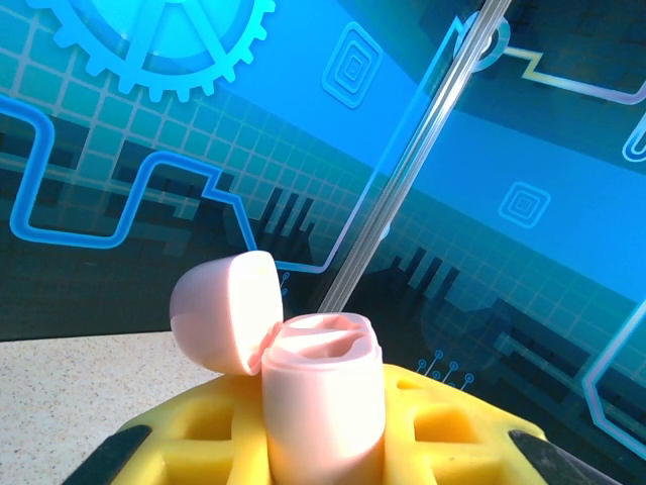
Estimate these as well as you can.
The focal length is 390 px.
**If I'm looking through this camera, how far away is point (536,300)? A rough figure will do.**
In camera coordinates, point (536,300) has a depth of 0.72 m.

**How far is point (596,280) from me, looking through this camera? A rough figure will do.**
The distance from the camera to point (596,280) is 0.67 m.

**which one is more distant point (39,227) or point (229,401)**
Between point (39,227) and point (229,401), the one lying at greater depth is point (39,227).

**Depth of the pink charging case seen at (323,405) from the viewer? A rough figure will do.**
The pink charging case seen at (323,405) appears at a camera distance of 0.06 m.

